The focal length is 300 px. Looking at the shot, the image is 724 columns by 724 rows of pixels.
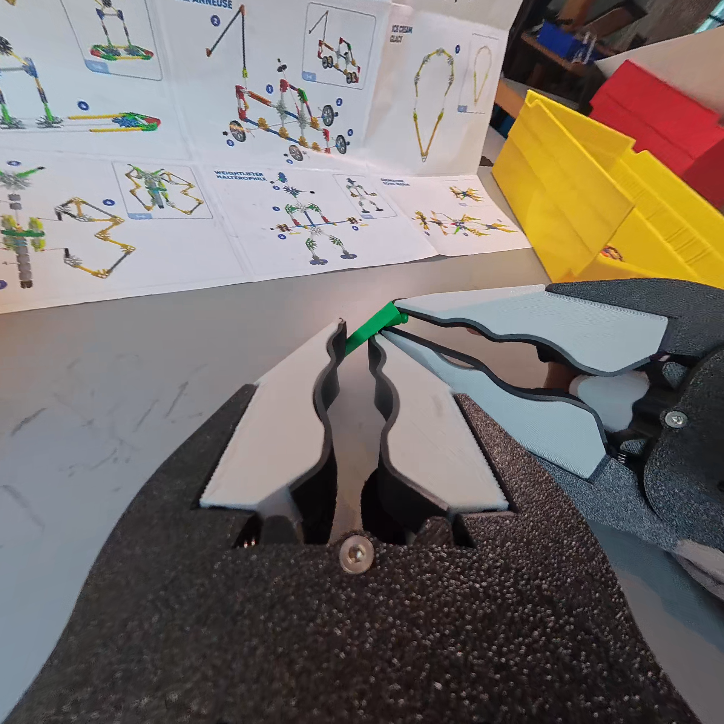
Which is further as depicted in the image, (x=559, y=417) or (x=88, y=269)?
(x=88, y=269)

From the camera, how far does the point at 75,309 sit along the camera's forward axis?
0.170 m

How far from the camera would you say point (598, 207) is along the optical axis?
31.0cm

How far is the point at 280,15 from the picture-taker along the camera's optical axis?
248 millimetres

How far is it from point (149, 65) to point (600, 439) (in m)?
0.396

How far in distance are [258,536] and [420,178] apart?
44.8 centimetres

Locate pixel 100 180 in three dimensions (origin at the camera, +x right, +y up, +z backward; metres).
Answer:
(-0.190, 0.132, -0.221)

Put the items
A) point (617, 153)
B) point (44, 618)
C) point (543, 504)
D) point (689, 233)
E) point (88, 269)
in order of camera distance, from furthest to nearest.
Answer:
point (617, 153)
point (689, 233)
point (88, 269)
point (44, 618)
point (543, 504)

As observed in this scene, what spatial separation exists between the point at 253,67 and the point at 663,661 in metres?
0.516

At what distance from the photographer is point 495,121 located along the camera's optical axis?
66.2 centimetres

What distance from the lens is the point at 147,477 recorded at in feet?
0.461

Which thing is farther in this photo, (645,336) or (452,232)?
(452,232)

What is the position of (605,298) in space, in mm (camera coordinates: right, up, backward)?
(91, 24, -113)

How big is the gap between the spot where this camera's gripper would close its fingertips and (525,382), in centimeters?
17.5

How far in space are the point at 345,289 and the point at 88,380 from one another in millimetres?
171

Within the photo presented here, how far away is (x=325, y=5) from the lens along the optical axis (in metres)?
0.253

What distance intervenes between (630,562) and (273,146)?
45.3cm

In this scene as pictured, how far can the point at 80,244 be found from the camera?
191 mm

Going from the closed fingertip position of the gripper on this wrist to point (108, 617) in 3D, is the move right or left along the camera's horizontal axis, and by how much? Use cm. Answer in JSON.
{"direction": "left", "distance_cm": 4.0}

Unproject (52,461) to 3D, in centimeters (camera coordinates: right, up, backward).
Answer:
(-13.5, -4.3, -13.3)

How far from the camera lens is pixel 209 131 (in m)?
0.285

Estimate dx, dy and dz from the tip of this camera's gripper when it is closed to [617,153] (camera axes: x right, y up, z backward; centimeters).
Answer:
(41.2, 32.2, -33.8)

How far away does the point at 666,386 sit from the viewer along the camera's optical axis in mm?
111

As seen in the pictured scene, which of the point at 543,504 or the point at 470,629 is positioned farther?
the point at 543,504

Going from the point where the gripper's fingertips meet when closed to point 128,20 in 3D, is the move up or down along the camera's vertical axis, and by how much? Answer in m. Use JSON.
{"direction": "up", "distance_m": 0.232}

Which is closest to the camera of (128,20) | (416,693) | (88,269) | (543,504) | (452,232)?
(416,693)

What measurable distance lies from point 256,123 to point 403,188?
0.564 feet
